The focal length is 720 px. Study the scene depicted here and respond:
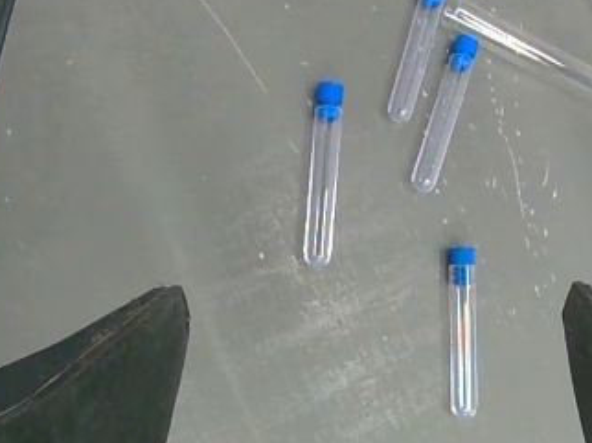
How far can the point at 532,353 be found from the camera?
0.372 m

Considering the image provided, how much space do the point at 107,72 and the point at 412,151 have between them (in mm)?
150

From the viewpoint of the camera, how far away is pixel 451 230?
14.35 inches

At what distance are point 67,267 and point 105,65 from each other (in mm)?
89

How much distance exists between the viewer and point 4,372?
103mm

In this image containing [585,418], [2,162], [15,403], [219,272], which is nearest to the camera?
[15,403]

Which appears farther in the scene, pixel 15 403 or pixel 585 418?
pixel 585 418

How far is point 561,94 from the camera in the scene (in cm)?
39.6

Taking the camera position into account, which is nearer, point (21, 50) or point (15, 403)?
point (15, 403)

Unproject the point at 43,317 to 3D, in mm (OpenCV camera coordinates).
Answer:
(-102, 39, 303)

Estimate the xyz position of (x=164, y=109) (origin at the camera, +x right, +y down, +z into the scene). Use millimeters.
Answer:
(-58, -50, 327)

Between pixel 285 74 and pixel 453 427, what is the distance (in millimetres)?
192

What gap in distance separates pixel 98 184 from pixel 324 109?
10.8 centimetres

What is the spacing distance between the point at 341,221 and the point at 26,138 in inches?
5.61

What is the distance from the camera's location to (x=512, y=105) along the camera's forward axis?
1.261 ft

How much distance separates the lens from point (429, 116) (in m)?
0.367

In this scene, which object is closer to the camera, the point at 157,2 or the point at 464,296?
the point at 157,2

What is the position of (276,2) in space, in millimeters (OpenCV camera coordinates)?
(-9, -106, 349)

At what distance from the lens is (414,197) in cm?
36.0

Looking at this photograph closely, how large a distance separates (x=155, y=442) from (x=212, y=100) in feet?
0.731

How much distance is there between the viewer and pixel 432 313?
1.169 ft

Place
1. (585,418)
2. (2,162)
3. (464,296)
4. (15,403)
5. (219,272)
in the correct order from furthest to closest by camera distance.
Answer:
(464,296) → (219,272) → (2,162) → (585,418) → (15,403)

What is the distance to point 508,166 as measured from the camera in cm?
37.9
